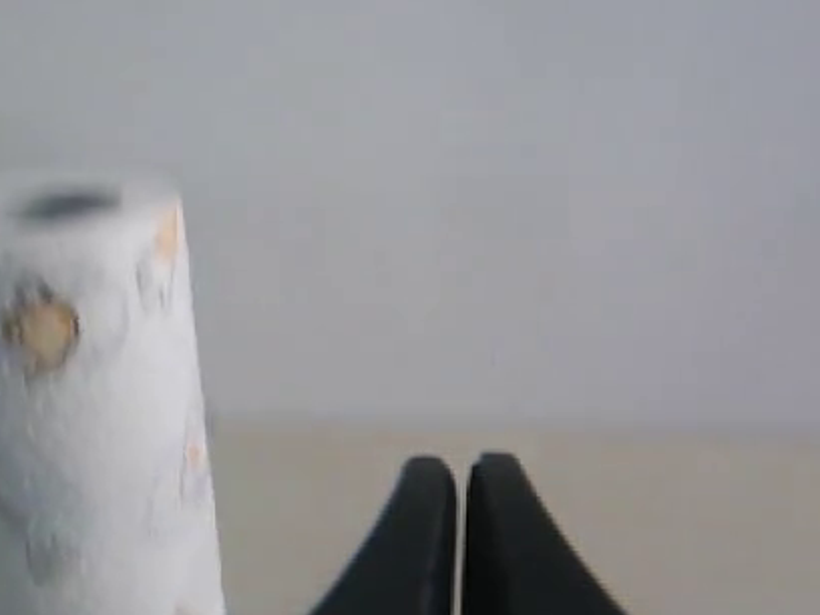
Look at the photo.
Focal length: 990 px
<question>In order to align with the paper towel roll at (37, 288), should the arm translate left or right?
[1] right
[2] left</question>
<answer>2</answer>
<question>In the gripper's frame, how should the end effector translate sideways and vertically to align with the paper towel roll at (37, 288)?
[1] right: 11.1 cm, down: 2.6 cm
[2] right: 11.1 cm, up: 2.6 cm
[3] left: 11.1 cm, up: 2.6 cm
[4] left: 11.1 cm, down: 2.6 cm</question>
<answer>4</answer>
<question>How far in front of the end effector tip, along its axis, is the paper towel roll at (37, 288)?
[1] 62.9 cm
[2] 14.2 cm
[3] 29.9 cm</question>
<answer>2</answer>
